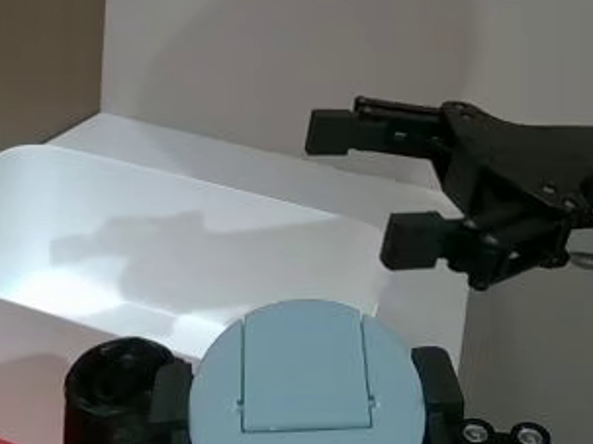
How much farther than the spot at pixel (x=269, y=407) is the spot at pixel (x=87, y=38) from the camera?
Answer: Subtracting the depth of the spot at pixel (x=269, y=407) from that of the spot at pixel (x=87, y=38) gives 28.7 in.
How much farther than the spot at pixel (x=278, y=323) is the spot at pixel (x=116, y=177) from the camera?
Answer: Subtracting the depth of the spot at pixel (x=278, y=323) from that of the spot at pixel (x=116, y=177) gives 15.9 in.
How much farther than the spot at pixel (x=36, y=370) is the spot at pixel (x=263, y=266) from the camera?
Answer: Subtracting the depth of the spot at pixel (x=36, y=370) from that of the spot at pixel (x=263, y=266) gives 6.5 in.
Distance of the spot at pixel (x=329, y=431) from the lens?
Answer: The spot at pixel (x=329, y=431) is at a depth of 6.6 in.
